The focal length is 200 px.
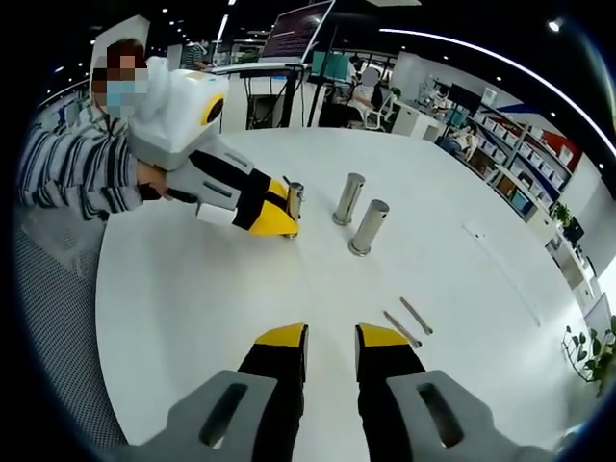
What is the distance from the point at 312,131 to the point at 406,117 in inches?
122.80

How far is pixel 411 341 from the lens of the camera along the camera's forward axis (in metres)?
0.161

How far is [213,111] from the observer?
112mm

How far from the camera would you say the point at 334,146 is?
43.5cm

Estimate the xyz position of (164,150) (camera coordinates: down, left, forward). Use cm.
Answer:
(-5.6, 10.3, 9.6)

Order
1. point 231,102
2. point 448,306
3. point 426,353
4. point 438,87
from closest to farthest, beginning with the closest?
point 426,353 < point 448,306 < point 231,102 < point 438,87

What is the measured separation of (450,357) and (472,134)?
4.696 m

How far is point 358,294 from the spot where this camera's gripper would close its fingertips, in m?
0.071

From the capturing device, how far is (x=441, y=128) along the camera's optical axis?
9.650 ft

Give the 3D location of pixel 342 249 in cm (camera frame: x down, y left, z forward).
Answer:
(1.6, -2.4, 22.4)

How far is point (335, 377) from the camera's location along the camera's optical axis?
0.425ft

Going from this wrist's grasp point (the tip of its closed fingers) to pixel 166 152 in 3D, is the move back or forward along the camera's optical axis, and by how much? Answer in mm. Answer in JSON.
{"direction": "back", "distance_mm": 27}

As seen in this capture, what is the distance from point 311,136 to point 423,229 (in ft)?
1.113

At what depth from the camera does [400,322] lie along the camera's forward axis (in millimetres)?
174

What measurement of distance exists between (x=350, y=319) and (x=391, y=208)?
198mm

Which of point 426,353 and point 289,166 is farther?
point 289,166

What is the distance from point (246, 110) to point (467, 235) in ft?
6.224

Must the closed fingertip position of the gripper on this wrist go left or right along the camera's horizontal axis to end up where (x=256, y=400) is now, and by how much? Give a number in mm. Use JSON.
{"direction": "left", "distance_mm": 24}

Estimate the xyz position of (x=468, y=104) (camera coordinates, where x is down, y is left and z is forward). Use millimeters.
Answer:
(-2279, -2572, 2275)

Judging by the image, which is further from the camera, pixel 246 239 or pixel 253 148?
pixel 253 148

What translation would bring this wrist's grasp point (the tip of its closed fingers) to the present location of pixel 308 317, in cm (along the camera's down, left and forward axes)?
(0.8, 1.4, 3.7)

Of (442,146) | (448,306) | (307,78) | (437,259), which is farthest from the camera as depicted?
(442,146)

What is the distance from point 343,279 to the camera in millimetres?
197

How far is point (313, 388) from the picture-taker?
0.397 ft

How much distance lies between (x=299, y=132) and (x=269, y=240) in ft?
1.185

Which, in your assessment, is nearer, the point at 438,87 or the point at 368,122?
the point at 368,122

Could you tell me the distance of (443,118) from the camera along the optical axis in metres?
3.052
